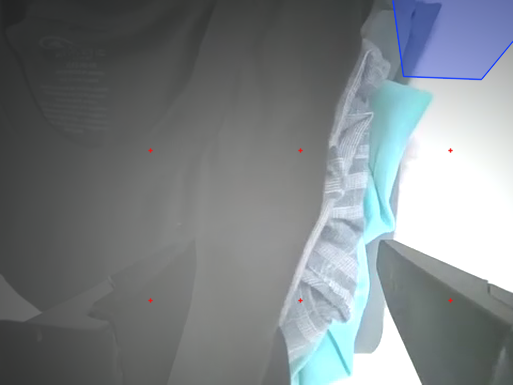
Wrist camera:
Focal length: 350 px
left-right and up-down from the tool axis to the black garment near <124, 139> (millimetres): left 66, up 26
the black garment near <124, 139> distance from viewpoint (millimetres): 148
